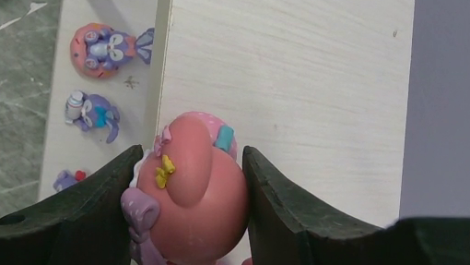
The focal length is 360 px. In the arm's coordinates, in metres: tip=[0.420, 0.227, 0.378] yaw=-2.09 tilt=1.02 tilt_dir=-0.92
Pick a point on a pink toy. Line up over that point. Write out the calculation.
Pink toy: pixel (184, 201)
Spot straight below the gripper: (192, 154)
Gap right in the image ~ -0.022 m
Gap up in the image ~ -0.010 m
Image right, in the arm's axes = (cos(yaw), sin(yaw)) = (cos(-2.09), sin(-2.09)) = (-0.496, -0.868)
Image up, in the arm's axes = (-sin(yaw), cos(yaw)) = (0.868, -0.496)
Move = gap right * image right + gap up * image up = -0.022 * (-0.496, -0.868) + (-0.010) * (0.868, -0.496) = (0.002, 0.024) m
New position = tip + move = (0.420, 0.227) + (0.002, 0.024) = (0.422, 0.251) m
Distance to move = sqrt(0.002**2 + 0.024**2) = 0.024 m
Lined up before the move (within 0.02 m)? 0.024 >= 0.02, so no
